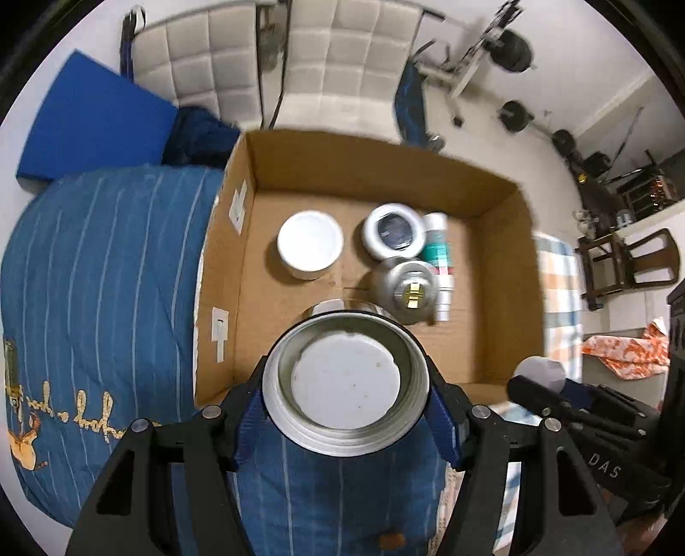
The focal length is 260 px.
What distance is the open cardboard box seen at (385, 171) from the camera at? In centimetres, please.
About 26.5 centimetres
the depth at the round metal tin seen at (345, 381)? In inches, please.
About 3.7 inches
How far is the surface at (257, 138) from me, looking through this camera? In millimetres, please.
About 213 millimetres
